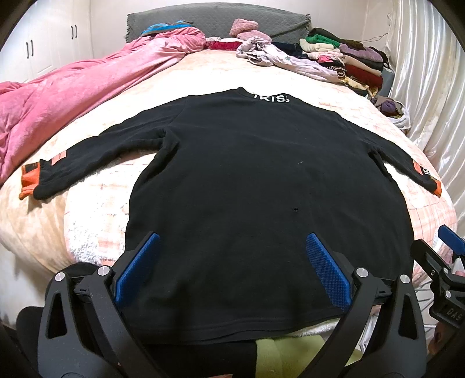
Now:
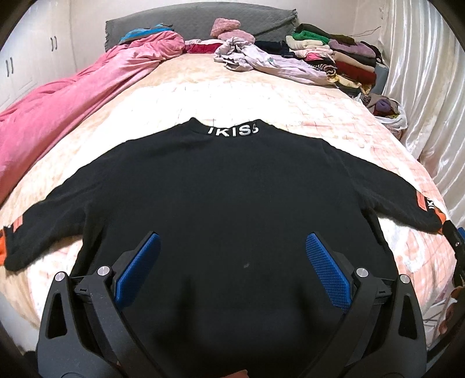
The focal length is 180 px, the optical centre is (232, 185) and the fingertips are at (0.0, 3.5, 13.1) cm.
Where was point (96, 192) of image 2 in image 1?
[167, 122]
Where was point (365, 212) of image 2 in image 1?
[371, 153]
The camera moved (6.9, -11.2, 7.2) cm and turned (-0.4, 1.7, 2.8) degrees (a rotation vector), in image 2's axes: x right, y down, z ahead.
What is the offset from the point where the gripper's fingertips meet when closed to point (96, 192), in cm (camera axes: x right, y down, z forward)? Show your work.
Match in image 1: (167, 122)
Lens distortion: too large to triangulate
Depth by eye ≈ 19.9 cm
Right of the camera ≈ -19.0 cm
Down from the camera ≈ 1.1 cm
Offset = (right, down, depth) - fingertips = (-19.0, 1.1, 19.9) - (0.0, 3.5, 13.1) = (-19.0, -2.4, 6.8) cm
If I closed now, would that point be between the fingertips? no
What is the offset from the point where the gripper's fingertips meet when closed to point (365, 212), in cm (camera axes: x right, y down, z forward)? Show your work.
Match in image 1: (371, 153)
Lens distortion: too large to triangulate
Depth by eye ≈ 20.2 cm
Right of the camera ≈ 19.0 cm
Down from the camera ≈ 3.9 cm
Offset = (right, down, depth) - fingertips = (19.0, 3.9, 20.2) - (0.0, 3.5, 13.1) = (19.0, 0.4, 7.1) cm
If I closed now, would that point be between the fingertips? no
